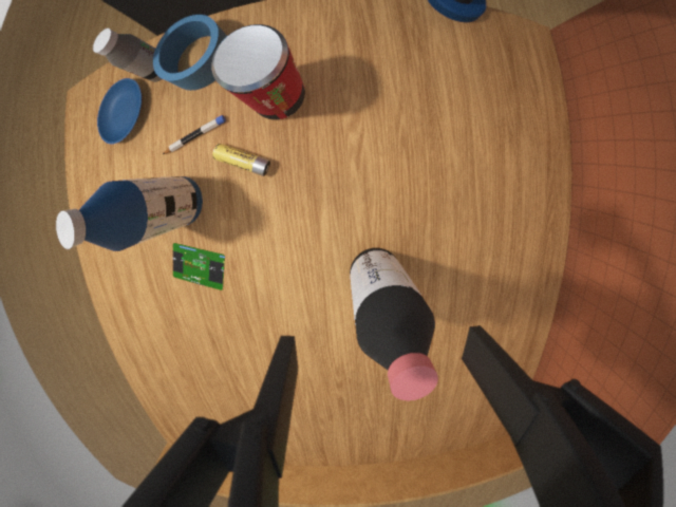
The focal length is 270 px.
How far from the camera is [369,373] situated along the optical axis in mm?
386

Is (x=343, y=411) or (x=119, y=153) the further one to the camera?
(x=343, y=411)

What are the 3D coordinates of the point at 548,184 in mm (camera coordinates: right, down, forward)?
(315, -103, 302)

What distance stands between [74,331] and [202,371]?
2.279 m

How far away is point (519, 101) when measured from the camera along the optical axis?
27.1cm

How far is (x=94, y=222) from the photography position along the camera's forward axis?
0.151 m

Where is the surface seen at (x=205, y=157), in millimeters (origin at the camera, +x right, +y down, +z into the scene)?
(-170, -123, 298)

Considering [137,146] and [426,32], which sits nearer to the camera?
[426,32]

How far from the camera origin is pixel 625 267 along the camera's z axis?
0.216 metres

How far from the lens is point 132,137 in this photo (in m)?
0.285

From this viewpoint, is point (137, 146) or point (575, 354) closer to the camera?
point (137, 146)

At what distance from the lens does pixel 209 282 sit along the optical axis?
13.55 inches

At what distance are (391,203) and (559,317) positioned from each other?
39.9 centimetres

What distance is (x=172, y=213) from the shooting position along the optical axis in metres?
0.248

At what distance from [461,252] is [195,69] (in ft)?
1.326

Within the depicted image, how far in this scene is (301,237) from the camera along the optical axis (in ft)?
1.073

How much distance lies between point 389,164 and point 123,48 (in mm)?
356

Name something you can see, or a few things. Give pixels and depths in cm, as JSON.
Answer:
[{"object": "pencil", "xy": [195, 133], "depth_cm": 28.0}, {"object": "can", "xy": [260, 71], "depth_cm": 16.6}, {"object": "card", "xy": [198, 266], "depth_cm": 33.8}, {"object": "battery", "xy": [241, 160], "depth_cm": 28.1}, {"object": "bottle", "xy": [393, 322], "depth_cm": 17.8}]
